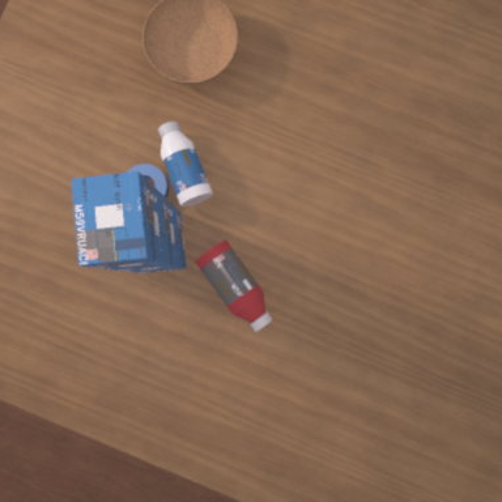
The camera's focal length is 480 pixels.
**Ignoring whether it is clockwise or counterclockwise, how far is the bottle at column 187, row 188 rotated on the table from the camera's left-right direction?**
68 deg

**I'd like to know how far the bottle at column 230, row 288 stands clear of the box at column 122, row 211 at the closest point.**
1.7 centimetres

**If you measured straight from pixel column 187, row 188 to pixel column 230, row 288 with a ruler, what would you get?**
15.2 centimetres

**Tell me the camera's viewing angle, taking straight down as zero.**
4 deg

